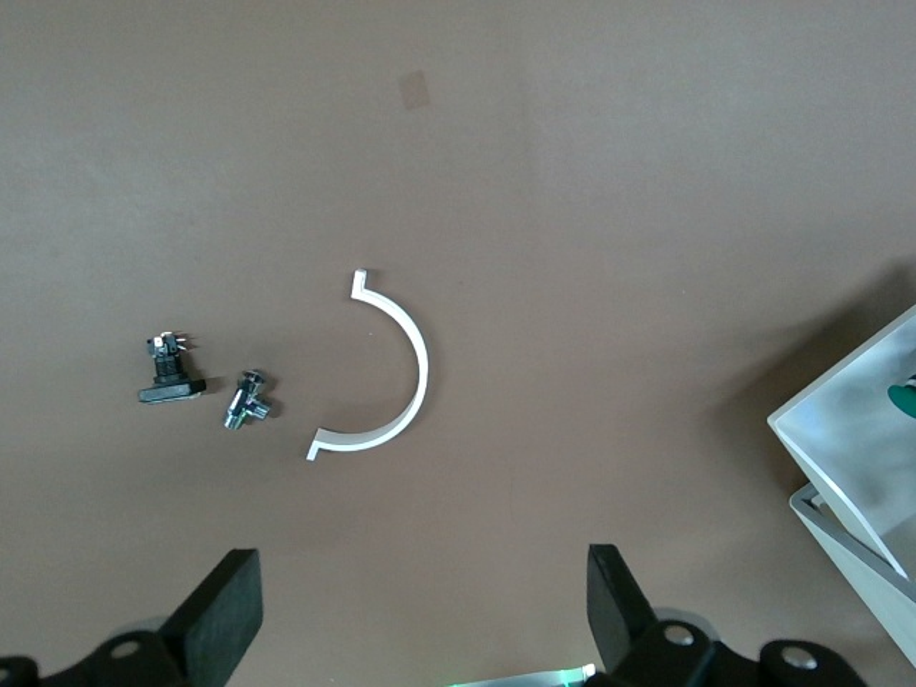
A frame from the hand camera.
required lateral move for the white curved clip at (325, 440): left
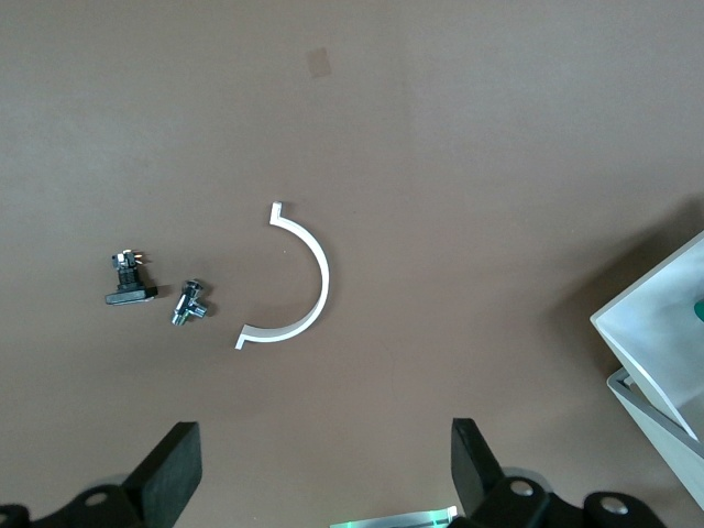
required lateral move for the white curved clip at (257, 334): left
